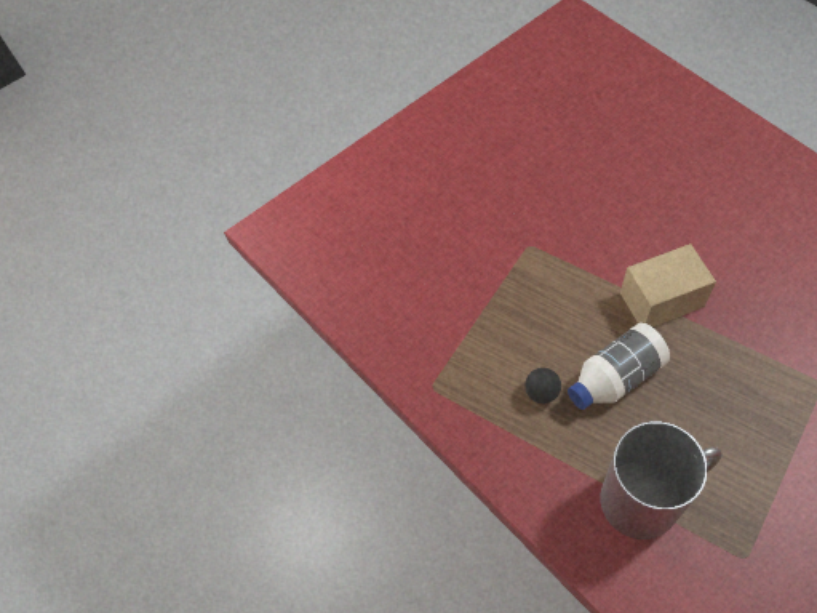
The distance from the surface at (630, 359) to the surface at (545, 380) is 10 centimetres.
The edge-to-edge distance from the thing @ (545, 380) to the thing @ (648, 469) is 10 centimetres.
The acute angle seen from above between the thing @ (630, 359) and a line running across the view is 35 degrees.
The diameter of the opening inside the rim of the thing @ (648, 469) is 9 centimetres.
